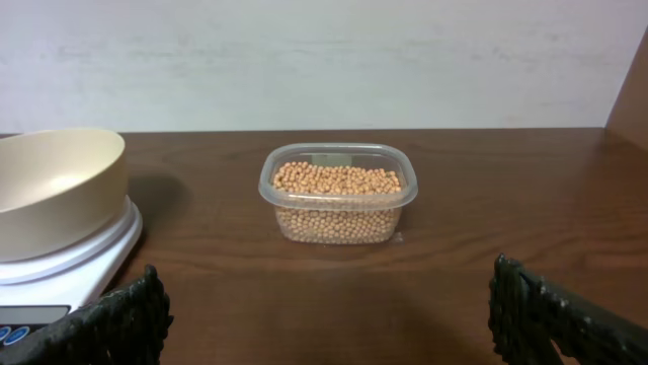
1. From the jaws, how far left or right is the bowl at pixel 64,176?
11.5 inches left
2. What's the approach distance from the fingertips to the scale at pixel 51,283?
5.7 inches
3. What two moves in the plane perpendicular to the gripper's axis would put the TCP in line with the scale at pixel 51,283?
9.2 inches left / 4.9 inches down
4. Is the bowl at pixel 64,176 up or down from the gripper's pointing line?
Down
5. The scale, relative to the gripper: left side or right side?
Left
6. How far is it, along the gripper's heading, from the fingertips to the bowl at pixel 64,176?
10.3 inches
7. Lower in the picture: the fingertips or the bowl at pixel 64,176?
The fingertips
